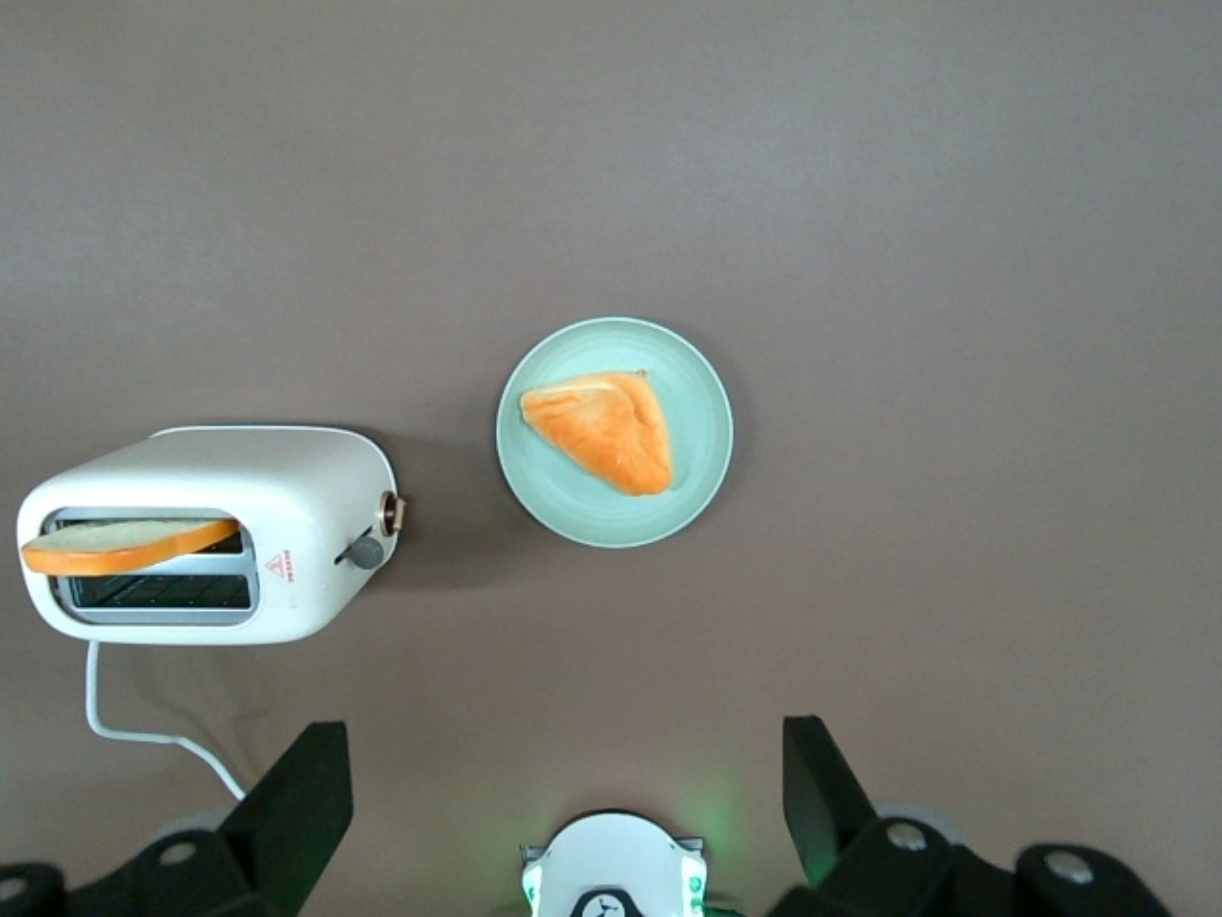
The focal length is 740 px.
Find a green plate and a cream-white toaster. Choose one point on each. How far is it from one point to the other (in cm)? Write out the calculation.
Green plate: pixel (711, 409), depth: about 62.2 cm
Cream-white toaster: pixel (289, 501), depth: about 50.0 cm
Difference across the image: about 31.0 cm
Depth difference = 62.2 - 50.0 = 12.2 cm
Straight-line distance = sqrt(difference across the image^2 + depth difference^2) = sqrt(31.0^2 + 12.2^2) = 33.3 cm
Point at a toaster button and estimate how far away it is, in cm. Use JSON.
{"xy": [365, 551], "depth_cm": 53.2}
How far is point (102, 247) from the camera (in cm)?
60.9
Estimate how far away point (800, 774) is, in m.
0.122
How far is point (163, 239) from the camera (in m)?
0.607
